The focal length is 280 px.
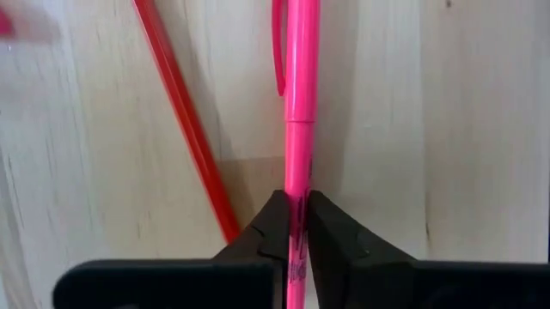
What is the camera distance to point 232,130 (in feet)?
0.336

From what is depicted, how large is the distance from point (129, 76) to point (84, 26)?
23 mm

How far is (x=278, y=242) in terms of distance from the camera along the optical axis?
67mm

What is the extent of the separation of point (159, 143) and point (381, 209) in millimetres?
87

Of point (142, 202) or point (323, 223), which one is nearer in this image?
point (323, 223)

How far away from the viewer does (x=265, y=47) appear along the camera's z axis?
0.324 ft

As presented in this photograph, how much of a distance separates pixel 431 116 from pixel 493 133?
2.5 centimetres

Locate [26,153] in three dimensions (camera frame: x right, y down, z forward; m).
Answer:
(-0.094, -0.001, 0.103)

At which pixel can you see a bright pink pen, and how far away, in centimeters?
[301,86], 8.9 centimeters

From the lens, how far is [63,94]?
10.0 centimetres

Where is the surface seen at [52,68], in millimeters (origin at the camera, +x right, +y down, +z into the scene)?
(-81, -32, 99)

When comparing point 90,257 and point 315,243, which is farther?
point 90,257

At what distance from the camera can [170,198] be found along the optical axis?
10.6cm

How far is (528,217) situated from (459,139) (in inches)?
1.69

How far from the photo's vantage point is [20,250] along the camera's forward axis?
0.108 m

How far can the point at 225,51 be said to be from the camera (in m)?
0.099

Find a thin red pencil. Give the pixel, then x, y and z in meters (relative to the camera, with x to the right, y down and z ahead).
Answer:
(185, 129), at (-0.033, -0.010, 0.100)

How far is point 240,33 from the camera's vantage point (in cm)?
9.8
